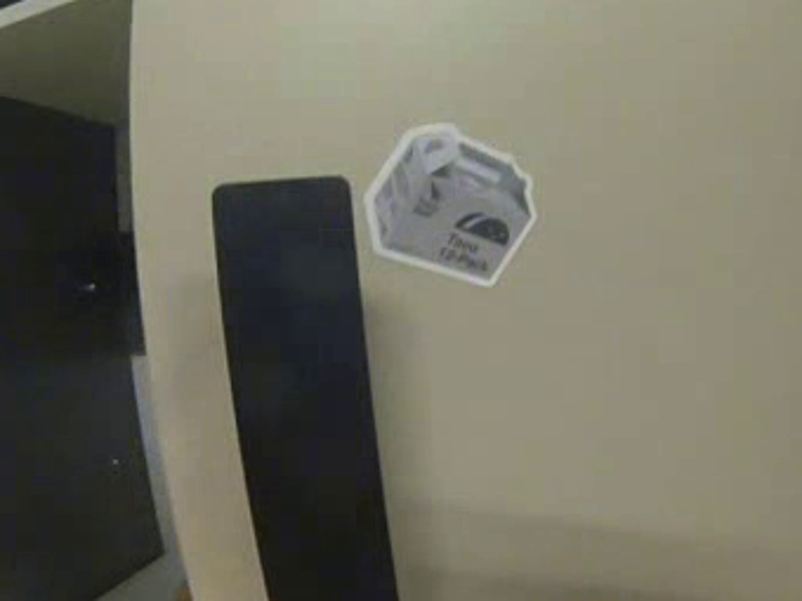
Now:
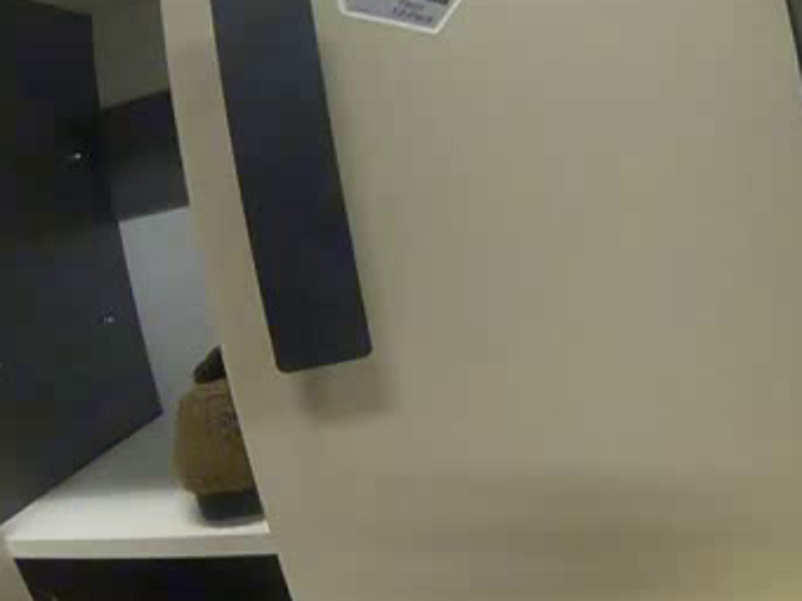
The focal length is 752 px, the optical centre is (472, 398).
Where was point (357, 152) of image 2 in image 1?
[386, 424]
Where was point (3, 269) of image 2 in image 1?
[3, 407]
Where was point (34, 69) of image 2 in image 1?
[49, 188]
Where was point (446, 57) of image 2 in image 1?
[496, 297]
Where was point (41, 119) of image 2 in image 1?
[55, 239]
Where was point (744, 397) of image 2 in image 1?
out of view
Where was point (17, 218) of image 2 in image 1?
[22, 350]
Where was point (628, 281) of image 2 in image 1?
[676, 567]
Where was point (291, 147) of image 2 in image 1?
[308, 434]
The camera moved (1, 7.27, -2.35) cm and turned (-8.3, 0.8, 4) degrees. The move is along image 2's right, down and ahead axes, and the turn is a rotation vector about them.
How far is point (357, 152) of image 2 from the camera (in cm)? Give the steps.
Same point in image 1: (386, 424)
Lens distortion: too large to triangulate
Estimated depth ≈ 23.7 cm
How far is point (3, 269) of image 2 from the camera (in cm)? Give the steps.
Same point in image 1: (3, 407)
Lens distortion: too large to triangulate
Estimated depth ≈ 47.1 cm
